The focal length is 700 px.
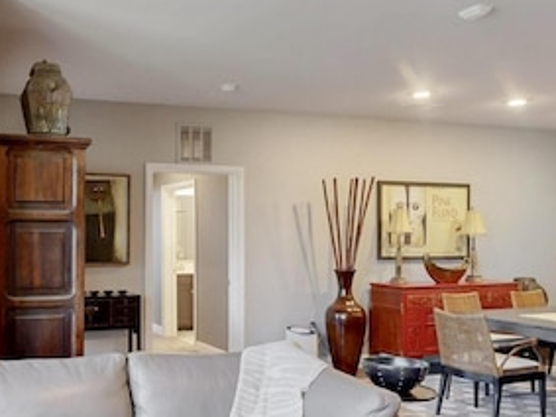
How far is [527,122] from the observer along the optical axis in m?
7.70

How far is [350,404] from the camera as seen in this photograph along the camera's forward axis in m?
2.52

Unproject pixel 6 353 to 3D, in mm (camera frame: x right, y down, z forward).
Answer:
(-1427, 760, 3629)

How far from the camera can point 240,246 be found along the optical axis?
268 inches

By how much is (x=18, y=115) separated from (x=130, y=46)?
2.01 metres

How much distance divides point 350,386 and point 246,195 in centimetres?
432

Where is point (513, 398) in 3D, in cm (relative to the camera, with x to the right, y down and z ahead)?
(187, 151, 559)

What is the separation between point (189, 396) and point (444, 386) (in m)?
2.80

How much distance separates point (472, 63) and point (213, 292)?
13.3 ft

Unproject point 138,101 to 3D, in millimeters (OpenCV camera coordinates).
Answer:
(-1280, -974, 6458)

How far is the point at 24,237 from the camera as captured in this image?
369cm

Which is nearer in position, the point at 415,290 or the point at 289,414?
the point at 289,414

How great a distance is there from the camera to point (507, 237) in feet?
26.4

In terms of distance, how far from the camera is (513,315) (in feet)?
17.5

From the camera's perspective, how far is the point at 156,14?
12.9 feet

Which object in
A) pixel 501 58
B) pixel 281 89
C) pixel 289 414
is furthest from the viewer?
pixel 281 89

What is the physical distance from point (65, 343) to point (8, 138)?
3.70 feet

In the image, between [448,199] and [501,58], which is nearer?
[501,58]

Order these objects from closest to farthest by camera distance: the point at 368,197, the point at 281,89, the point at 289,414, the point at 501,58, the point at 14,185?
the point at 289,414 < the point at 14,185 < the point at 501,58 < the point at 281,89 < the point at 368,197

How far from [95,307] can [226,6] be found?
3318 mm

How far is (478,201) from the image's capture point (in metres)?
7.88

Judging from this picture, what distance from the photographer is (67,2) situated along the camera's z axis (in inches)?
147

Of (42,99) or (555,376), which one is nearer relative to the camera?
(42,99)
